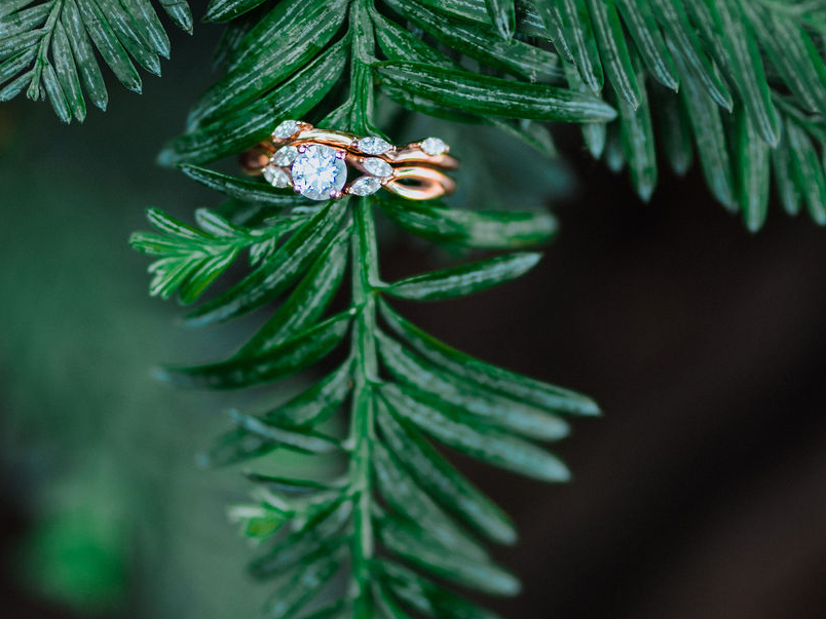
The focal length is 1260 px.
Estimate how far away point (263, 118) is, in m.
0.12
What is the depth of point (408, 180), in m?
0.12
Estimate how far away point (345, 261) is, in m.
0.12
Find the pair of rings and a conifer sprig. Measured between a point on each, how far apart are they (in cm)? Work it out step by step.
Pair of rings: pixel (348, 151), depth: about 11.7 cm
Conifer sprig: pixel (367, 395), depth: about 11.7 cm
Offset in the image plane: about 2.3 cm
Depth offset = 11.7 - 11.7 = 0.0 cm
Total distance = sqrt(offset in the image plane^2 + depth offset^2) = sqrt(2.3^2 + 0.0^2) = 2.3 cm
